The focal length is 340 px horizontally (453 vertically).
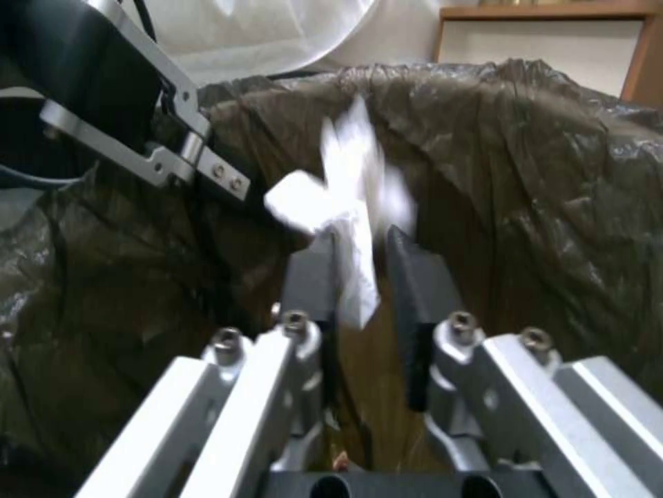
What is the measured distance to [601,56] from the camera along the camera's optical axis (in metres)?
0.475

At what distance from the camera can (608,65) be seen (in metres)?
0.469

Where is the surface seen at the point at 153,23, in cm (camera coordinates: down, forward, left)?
(-22.8, 45.2, 24.2)

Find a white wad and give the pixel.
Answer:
[346, 187]

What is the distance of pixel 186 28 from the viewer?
1.528ft

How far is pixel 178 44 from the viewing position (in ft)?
1.541

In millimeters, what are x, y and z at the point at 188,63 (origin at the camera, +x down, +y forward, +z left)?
(-201, 485, 208)

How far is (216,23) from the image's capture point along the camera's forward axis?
0.479 m

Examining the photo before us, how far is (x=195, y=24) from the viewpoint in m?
0.467

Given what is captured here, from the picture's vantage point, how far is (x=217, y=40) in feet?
1.602

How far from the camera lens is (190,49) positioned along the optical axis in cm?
47.8
